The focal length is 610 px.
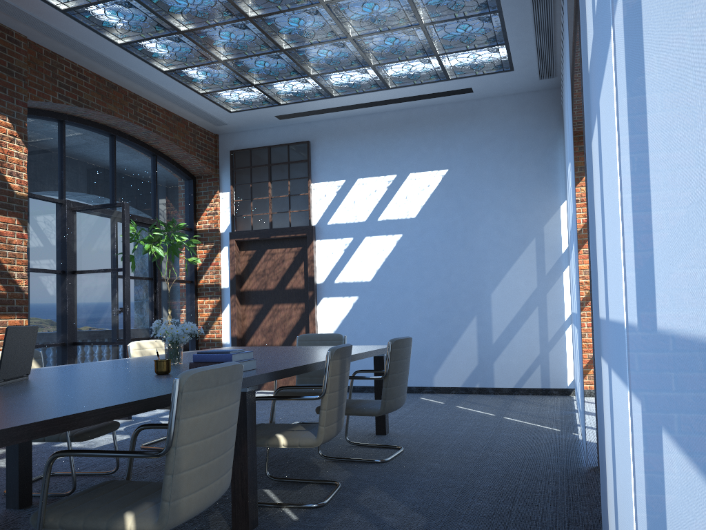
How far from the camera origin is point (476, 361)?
8.22m

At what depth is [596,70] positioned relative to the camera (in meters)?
1.75

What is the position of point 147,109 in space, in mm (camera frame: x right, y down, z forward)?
(-2692, -2361, 8018)

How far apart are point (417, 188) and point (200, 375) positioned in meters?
6.74

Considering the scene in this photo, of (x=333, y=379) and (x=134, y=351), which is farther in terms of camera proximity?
(x=134, y=351)

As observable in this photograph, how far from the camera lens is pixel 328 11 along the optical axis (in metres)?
5.84

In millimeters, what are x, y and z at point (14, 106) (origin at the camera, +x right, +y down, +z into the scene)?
(-3325, -1792, 5995)

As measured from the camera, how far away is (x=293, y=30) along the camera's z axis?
621 centimetres

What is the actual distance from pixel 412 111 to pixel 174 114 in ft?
11.0

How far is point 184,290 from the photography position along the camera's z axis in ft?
30.9

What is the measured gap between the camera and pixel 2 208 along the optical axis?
5.82 metres

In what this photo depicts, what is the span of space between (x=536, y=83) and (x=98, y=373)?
6552 millimetres

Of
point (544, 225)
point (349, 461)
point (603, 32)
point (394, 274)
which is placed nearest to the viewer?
point (603, 32)

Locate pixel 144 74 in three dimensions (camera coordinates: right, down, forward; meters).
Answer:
(-2.46, -2.53, 7.21)

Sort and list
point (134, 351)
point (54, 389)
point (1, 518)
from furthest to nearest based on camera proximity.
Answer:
point (134, 351), point (1, 518), point (54, 389)

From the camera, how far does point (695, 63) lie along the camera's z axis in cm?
54

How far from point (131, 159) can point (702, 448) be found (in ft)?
28.5

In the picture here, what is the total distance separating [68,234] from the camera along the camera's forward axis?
7119 mm

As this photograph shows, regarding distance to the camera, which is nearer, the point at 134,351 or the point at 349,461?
the point at 349,461

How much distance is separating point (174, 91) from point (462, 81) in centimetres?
364

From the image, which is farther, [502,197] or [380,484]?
[502,197]

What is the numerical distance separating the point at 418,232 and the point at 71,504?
6704 mm

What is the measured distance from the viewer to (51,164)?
23.0 feet
